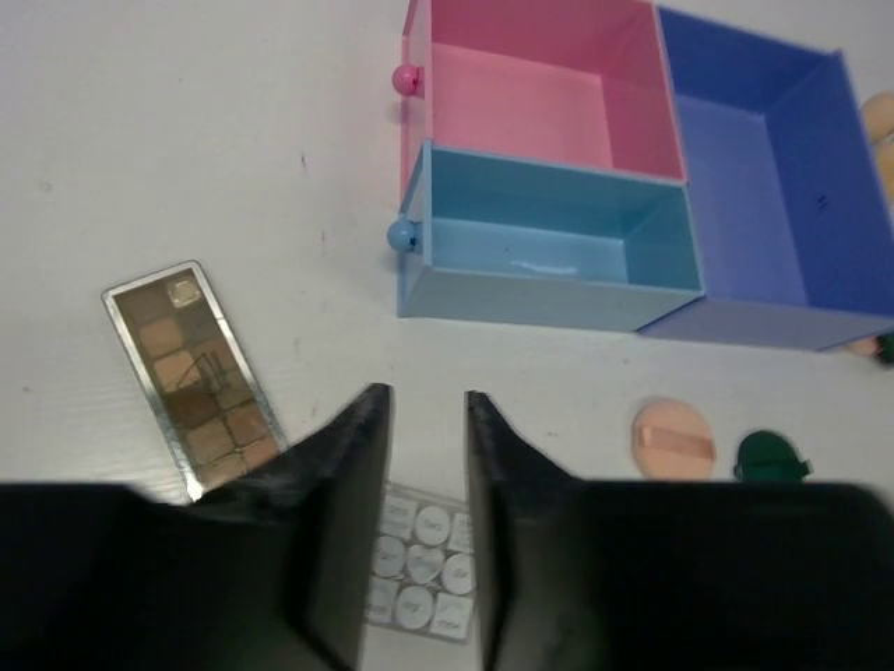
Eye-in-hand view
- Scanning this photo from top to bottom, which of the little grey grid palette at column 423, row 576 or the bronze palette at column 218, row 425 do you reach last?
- The little grey grid palette
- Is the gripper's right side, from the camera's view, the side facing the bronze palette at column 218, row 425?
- No
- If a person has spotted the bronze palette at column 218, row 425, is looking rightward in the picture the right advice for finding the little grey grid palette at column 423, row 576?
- Yes
